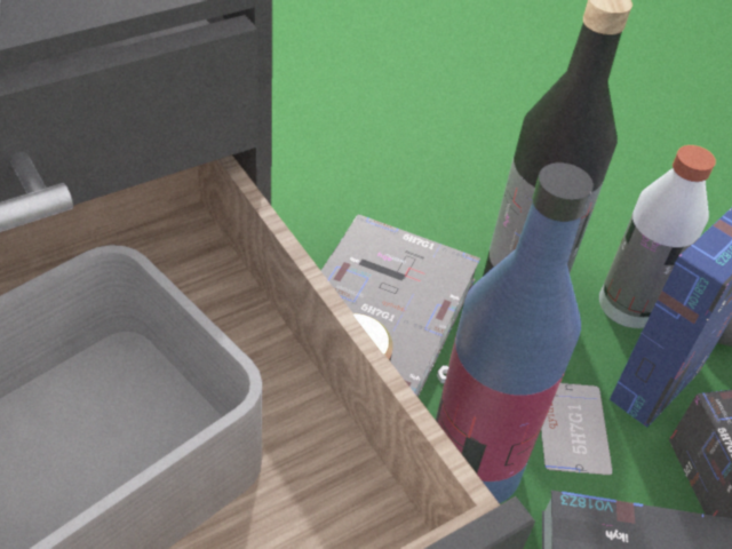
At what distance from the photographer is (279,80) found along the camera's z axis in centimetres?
104.5

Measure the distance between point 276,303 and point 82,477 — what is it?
0.434ft

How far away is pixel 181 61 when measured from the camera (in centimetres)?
38.9

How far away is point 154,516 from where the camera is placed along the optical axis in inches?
14.23

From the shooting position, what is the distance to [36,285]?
401mm

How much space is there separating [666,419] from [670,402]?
0.68 inches

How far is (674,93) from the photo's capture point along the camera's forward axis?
109.2 cm

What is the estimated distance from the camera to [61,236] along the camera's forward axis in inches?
19.45

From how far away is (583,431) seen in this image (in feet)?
2.461

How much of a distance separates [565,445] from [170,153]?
45.2cm

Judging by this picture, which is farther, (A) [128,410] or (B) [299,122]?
(B) [299,122]

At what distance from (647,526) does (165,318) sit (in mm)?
415

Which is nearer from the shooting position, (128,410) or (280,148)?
(128,410)

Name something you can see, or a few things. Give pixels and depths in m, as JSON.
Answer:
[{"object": "bottle", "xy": [517, 339], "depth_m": 0.554}, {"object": "box", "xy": [693, 311], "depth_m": 0.660}]

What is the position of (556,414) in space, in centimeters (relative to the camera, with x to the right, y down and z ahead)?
(15.9, 11.7, 76.0)

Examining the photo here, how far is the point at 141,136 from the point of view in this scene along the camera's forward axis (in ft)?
1.328

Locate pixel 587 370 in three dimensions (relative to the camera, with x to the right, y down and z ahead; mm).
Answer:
(194, 84, 795)
